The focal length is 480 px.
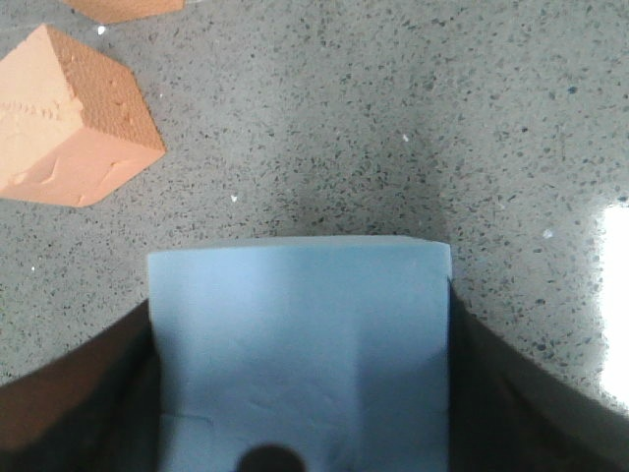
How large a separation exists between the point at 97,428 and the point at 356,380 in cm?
4.4

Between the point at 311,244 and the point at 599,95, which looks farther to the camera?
the point at 599,95

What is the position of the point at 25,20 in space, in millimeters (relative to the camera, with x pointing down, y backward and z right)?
(-129, -324, -194)

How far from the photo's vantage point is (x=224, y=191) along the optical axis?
0.828 feet

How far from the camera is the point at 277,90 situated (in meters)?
0.247

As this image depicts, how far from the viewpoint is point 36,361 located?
0.949 feet

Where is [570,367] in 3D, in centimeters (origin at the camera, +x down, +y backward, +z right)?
(5.9, -18.6, 9.8)

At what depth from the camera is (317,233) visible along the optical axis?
0.755 feet

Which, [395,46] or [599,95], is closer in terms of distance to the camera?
[599,95]

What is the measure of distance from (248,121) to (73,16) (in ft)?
0.493

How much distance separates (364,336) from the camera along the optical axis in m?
0.090

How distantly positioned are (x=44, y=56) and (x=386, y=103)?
0.161 m

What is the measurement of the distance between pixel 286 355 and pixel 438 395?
3.0 centimetres

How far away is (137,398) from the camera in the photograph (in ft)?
0.278

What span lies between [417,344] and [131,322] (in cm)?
5.5

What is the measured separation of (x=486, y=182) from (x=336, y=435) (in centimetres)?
14.4

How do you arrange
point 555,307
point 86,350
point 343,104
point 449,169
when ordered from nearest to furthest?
point 86,350
point 555,307
point 449,169
point 343,104

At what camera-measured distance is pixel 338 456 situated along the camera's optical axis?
0.089m

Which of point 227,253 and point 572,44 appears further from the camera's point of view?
point 572,44

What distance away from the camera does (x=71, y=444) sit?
6.6 centimetres

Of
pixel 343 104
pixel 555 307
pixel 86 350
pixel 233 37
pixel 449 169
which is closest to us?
pixel 86 350

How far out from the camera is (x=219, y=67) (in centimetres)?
26.2

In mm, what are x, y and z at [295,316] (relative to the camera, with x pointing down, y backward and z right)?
(19, -89, -4)
